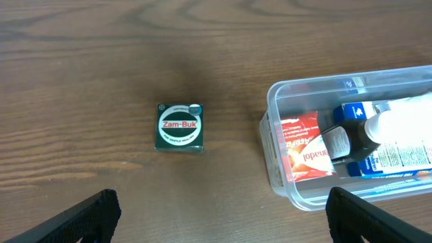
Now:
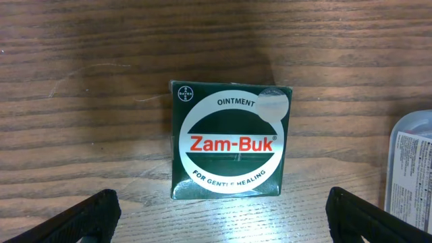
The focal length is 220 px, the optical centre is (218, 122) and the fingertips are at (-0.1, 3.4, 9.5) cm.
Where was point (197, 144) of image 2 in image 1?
[165, 124]
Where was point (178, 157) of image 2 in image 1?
[158, 130]
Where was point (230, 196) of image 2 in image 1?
[179, 147]
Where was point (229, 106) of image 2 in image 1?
[177, 110]
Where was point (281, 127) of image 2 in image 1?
[199, 117]
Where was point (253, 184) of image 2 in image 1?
[189, 141]
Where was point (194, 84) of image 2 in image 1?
[165, 103]
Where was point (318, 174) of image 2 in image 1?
[229, 148]
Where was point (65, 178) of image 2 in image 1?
[108, 152]
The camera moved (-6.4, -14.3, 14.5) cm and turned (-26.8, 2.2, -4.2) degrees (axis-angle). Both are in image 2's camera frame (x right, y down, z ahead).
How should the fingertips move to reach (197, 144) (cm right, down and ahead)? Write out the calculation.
Same point in image 1: (165, 124)
Lens distortion: small
With the camera's turn undone = (165, 124) rotated by (26.8, -2.2, 4.2) degrees = (153, 8)
Disparity in y = 8 − 144 = -136 px
Pixels from centre = 8 − 122 = -114 px
Depth = (focal length × move down − pixels from centre × move ahead) / disparity = (220 × (-14.3) − (-114) × 14.5) / (-136) = (-3146 − (-1653)) / (-136) = -1493 / (-136) = 11.0 cm
Right of the camera = (x − centre x) × depth / focal length = (197 − 218) × 11.0 / 220 = -1.1 cm
Down from the camera = (y − centre y) × depth / focal length = (144 − 122) × 11.0 / 220 = 1.1 cm
From the fingertips = (right, down, depth) − fingertips = (-1.1, 1.1, 11.0) − (-0.1, 3.4, 9.5) = (-1.0, -2.3, 1.5) cm
Between the fingers? no
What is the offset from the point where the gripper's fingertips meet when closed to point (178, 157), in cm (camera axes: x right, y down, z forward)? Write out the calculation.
Same point in image 1: (158, 130)
Lens distortion: small
With the camera's turn undone = (158, 130) rotated by (26.8, -2.2, 4.2) degrees = (145, 15)
Disparity in y = 15 − 157 = -142 px
Pixels from centre = 15 − 122 = -107 px
Depth = (focal length × move down − pixels from centre × move ahead) / disparity = (220 × (-14.3) − (-107) × 14.5) / (-142) = (-3146 − (-1551.5)) / (-142) = -1594.5 / (-142) = 11.2 cm
Right of the camera = (x − centre x) × depth / focal length = (178 − 218) × 11.2 / 220 = -2.0 cm
Down from the camera = (y − centre y) × depth / focal length = (157 − 122) × 11.2 / 220 = 1.8 cm
From the fingertips = (right, down, depth) − fingertips = (-2.0, 1.8, 11.2) − (-0.1, 3.4, 9.5) = (-1.9, -1.6, 1.7) cm
Between the fingers? no
